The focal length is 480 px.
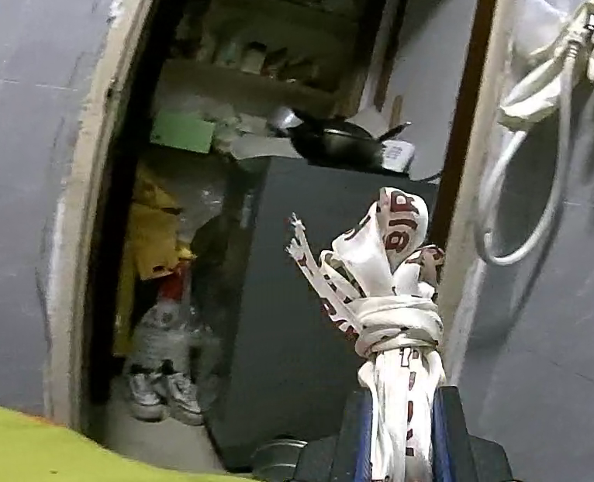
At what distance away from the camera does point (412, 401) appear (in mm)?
121

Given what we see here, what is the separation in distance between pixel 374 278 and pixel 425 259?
2.1 cm

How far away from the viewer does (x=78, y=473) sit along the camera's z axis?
0.318 meters

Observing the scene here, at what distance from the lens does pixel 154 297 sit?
168.9 cm

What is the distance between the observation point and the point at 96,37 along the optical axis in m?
0.675

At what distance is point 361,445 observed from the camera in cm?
9.3

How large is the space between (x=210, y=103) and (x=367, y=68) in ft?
2.278

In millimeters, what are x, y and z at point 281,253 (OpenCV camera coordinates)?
(-37, 29, 1157)

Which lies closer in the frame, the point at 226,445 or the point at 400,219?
the point at 400,219

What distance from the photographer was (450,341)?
885 mm

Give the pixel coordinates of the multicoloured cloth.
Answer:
(8, 472)

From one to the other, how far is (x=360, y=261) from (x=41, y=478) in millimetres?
316

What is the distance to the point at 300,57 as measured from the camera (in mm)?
2030

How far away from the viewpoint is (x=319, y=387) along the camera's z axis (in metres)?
1.221

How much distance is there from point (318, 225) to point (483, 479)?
110.5cm

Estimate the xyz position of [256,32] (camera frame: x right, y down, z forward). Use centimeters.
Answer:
(-21.4, -92.2, 197.3)

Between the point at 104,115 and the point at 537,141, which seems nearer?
the point at 104,115

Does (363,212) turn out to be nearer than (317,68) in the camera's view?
Yes
